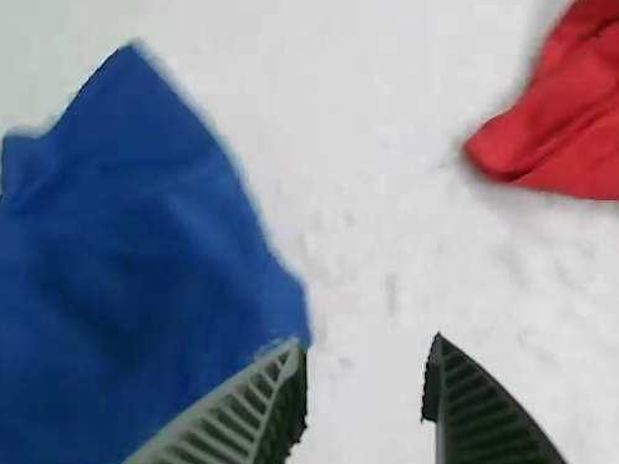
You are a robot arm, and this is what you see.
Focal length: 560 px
Measure the straight-line distance from pixel 122,311 to pixel 131,41. (in cm) Reply in plain English. -> About 16.6 cm apart.
Check whether the distance from the camera to pixel 122,311 exceeds 17 cm. (Y/N) -> Y
Estimate, in the real 3D scene, the distance from pixel 478,227 to pixel 450,431. (in cm) Reply in plain English. -> About 19.6 cm, straight-line.
distance camera pixel 131,41
(in cm) Reply in plain English. -> Close to 34.6 cm.
Depth reading at pixel 18,346? (in cm) Reply in plain English. -> Its depth is about 27.9 cm.
Straight-line distance, pixel 336,457 to pixel 199,8? (in cm) Reply in plain English. -> About 26.2 cm, straight-line.
Figure out whether pixel 199,8 or pixel 450,431 is nearer the camera. Reply in plain English. -> Pixel 450,431 is in front.
